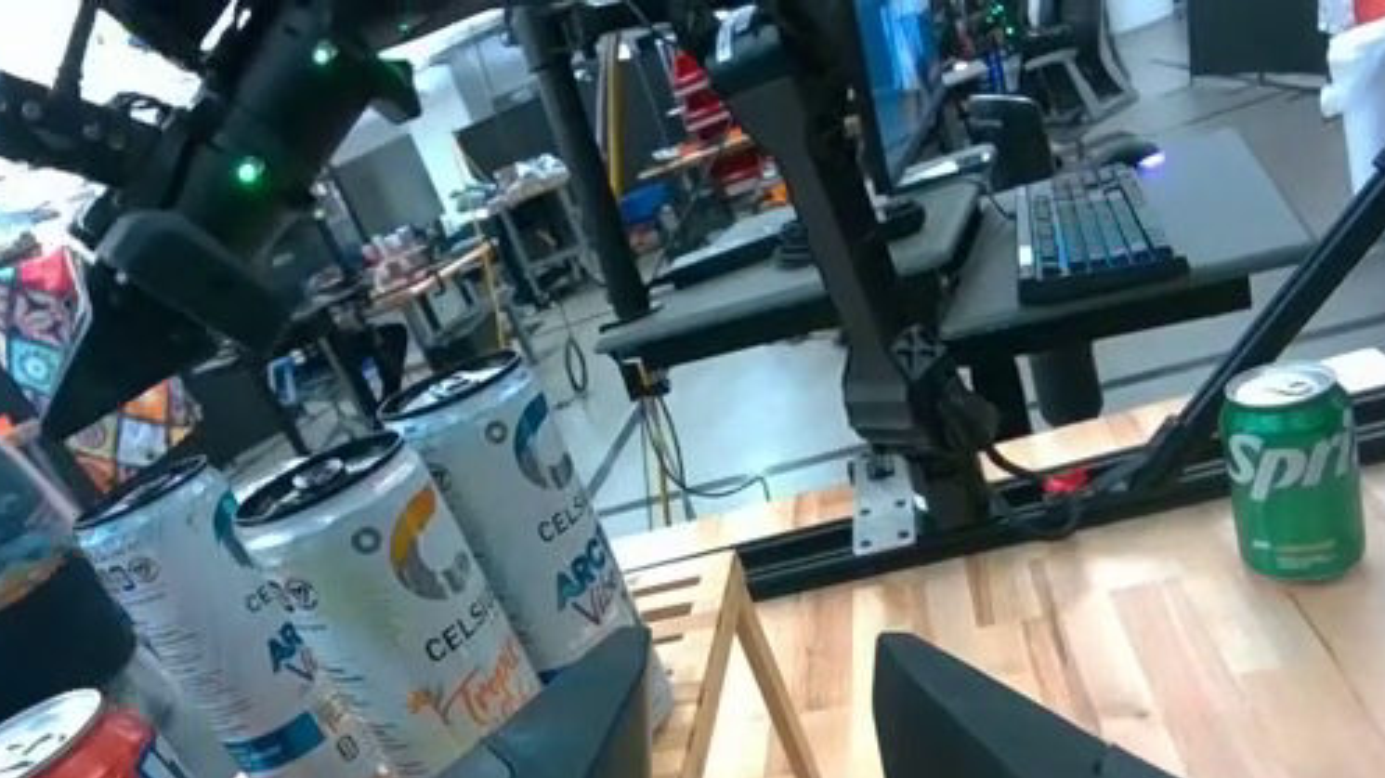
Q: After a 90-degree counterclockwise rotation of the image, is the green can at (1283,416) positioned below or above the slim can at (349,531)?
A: above
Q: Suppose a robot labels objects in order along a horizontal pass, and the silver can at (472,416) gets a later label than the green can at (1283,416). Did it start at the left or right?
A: right
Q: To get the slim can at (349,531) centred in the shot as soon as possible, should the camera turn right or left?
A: left
